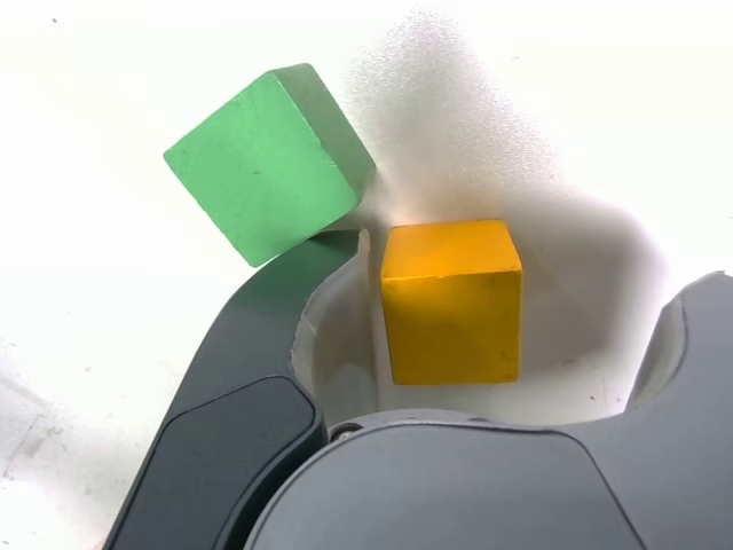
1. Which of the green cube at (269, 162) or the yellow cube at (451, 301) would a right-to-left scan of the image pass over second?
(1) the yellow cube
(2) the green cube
(2)
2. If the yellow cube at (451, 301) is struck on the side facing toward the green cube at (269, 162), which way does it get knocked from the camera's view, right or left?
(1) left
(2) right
(2)
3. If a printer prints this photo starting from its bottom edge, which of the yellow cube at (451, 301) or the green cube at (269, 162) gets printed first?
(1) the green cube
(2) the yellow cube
(2)
